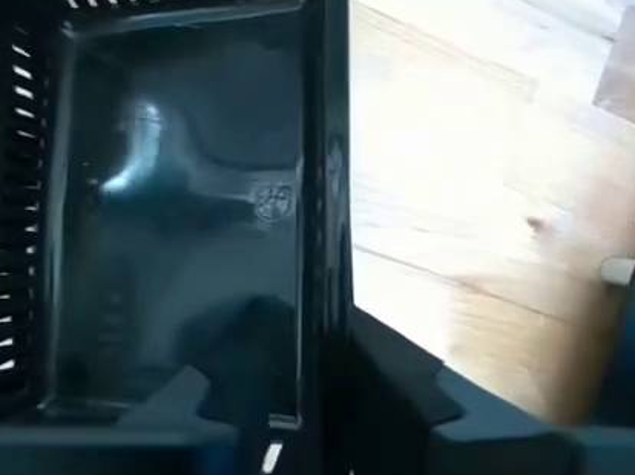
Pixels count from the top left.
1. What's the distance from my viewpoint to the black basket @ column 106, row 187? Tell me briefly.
Roughly 7.3 in.
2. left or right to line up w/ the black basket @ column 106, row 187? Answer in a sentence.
I'd say left.
